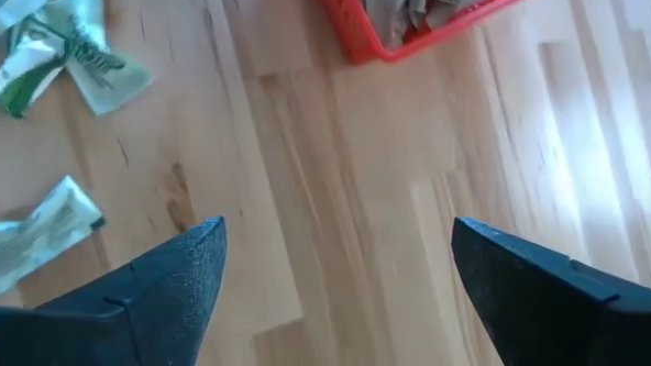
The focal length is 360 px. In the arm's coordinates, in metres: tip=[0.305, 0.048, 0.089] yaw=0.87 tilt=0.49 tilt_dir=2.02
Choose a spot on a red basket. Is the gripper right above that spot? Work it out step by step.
Red basket: pixel (354, 26)
Spot straight below the gripper: (289, 215)
Gap right in the picture: about 0.027 m
Gap up in the picture: about 0.098 m
Picture right, in the arm's axes = (cos(yaw), sin(yaw)) = (cos(0.87), sin(0.87)) = (0.645, 0.764)
Picture up, in the arm's axes = (-sin(yaw), cos(yaw)) = (-0.764, 0.645)
Move = gap right * picture right + gap up * picture up = 0.027 * (0.645, 0.764) + 0.098 * (-0.764, 0.645) = (-0.057, 0.084) m
Goal = tip + move = (0.305, 0.048) + (-0.057, 0.084) = (0.248, 0.132) m
Distance to move = sqrt((-0.057)^2 + 0.084^2) = 0.102 m
Lined up (within 0.02 m)? 0.102 >= 0.02, so no
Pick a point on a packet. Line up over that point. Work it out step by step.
Packet: pixel (2, 250)
Spot straight below the gripper: (289, 215)
Gap right in the picture: about -0.140 m
Gap up in the picture: about -0.015 m
Picture right, in the arm's axes = (cos(yaw), sin(yaw)) = (cos(0.87), sin(0.87)) = (0.645, 0.764)
Picture up, in the arm's axes = (-sin(yaw), cos(yaw)) = (-0.764, 0.645)
Move = gap right * picture right + gap up * picture up = -0.140 * (0.645, 0.764) + (-0.015) * (-0.764, 0.645) = (-0.079, -0.117) m
Goal = tip + move = (0.305, 0.048) + (-0.079, -0.117) = (0.226, -0.069) m
Distance to move = sqrt((-0.079)^2 + (-0.117)^2) = 0.141 m
Lined up already (within 0.02 m)? 0.141 >= 0.02, so no
